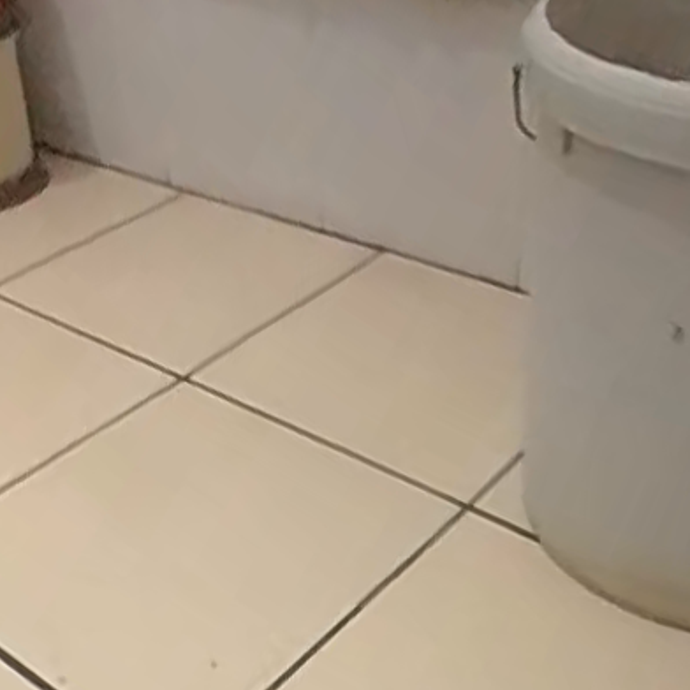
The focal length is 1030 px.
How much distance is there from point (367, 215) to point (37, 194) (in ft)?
1.644

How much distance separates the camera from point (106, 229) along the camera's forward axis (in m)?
1.474

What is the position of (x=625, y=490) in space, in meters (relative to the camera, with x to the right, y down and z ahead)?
(0.312, 0.163, 1.155)

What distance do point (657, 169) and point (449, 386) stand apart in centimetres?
76.8

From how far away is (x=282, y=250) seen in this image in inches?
53.05

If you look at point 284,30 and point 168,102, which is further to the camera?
point 168,102

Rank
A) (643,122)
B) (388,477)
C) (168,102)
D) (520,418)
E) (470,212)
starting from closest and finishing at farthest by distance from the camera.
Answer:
1. (643,122)
2. (388,477)
3. (470,212)
4. (520,418)
5. (168,102)

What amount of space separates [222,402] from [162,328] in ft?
1.841

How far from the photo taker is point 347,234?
1.275 metres

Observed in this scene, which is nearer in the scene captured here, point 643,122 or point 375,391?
point 643,122

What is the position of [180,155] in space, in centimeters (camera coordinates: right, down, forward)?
(-22.0, -24.9, 139.6)

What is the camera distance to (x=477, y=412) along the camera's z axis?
1.277 m

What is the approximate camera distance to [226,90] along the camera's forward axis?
1.290 metres

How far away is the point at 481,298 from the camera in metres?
1.168

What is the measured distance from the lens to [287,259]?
1.349 metres

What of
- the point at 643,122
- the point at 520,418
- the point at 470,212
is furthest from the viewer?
the point at 520,418

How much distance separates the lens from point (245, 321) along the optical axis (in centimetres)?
142.8

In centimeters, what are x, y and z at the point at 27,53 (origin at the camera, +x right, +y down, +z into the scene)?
(-43.4, -39.5, 143.8)

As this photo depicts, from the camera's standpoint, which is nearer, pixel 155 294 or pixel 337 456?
pixel 337 456

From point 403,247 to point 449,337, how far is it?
0.396 ft

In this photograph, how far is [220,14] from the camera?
1226 mm

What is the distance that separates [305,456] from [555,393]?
15.14 inches

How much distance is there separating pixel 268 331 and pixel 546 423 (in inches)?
16.31
